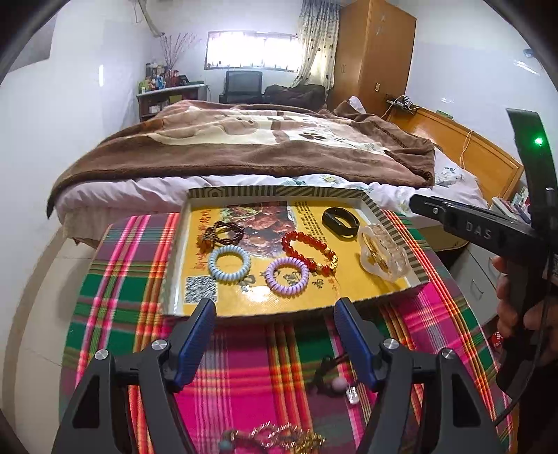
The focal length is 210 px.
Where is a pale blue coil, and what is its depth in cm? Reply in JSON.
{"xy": [219, 275], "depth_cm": 24.5}
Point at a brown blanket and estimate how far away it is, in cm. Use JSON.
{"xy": [194, 137], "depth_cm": 71.5}
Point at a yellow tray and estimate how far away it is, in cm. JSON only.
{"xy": [268, 212], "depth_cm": 35.6}
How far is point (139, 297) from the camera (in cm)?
21.5
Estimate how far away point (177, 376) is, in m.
0.062
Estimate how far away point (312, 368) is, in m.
0.184
